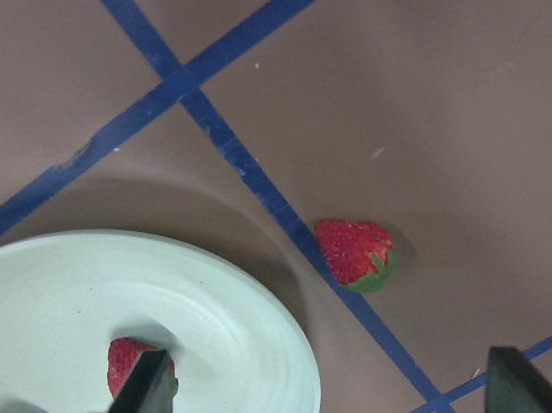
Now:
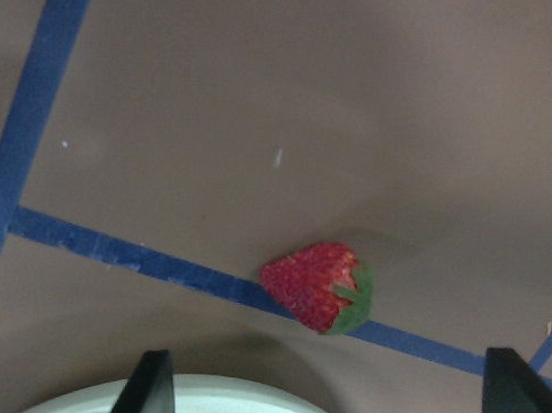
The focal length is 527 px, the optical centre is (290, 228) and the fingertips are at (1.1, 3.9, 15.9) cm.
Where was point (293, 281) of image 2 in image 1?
[344, 239]
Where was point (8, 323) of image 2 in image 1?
[134, 163]
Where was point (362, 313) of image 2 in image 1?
[379, 283]
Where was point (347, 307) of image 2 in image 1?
[372, 274]
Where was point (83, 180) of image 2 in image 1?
[250, 96]
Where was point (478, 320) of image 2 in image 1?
[432, 339]
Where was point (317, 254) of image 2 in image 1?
[370, 229]
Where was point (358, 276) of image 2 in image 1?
[390, 257]
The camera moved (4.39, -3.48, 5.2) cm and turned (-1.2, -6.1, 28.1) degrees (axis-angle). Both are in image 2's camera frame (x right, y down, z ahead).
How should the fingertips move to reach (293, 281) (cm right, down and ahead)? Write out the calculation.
In image 1: (344, 239)
Lens distortion: small
Without the rotation = (344, 239) rotated by (1.2, 6.1, -28.1) degrees = (395, 188)
Parallax in x = 395 - 293 = 102 px
Pixels from centre = 395 - 290 = 105 px
Depth = (focal length · move right - pixels from centre · move ahead) / parallax = (527 · 4.39 - 105 · 5.2) / 102 = (2313.53 - 546) / 102 = 1767.53 / 102 = 17.3 cm
Right of the camera = (x - centre x) · depth / focal length = (293 - 290) · 17.3 / 527 = 0.1 cm
Down from the camera = (y - centre y) · depth / focal length = (281 - 228) · 17.3 / 527 = 1.7 cm
From the fingertips = (right, down, depth) - fingertips = (0.1, 1.7, 17.3) - (1.1, 3.9, 15.9) = (-1.0, -2.2, 1.4) cm
Between the fingers? no
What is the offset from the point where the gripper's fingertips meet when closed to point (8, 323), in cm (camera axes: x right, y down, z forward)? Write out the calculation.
In image 1: (134, 163)
Lens distortion: small
Without the rotation = (134, 163) rotated by (1.2, 6.1, -28.1) degrees = (177, 220)
Parallax in x = 177 - 8 = 169 px
Pixels from centre = 177 - 290 = -113 px
Depth = (focal length · move right - pixels from centre · move ahead) / parallax = (527 · 4.39 - (-113) · 5.2) / 169 = (2313.53 - (-587.6)) / 169 = 2901.13 / 169 = 17.2 cm
Right of the camera = (x - centre x) · depth / focal length = (8 - 290) · 17.2 / 527 = -9.2 cm
Down from the camera = (y - centre y) · depth / focal length = (323 - 228) · 17.2 / 527 = 3.1 cm
From the fingertips = (right, down, depth) - fingertips = (-9.2, 3.1, 17.2) - (1.1, 3.9, 15.9) = (-10.3, -0.8, 1.3) cm
Between the fingers? no
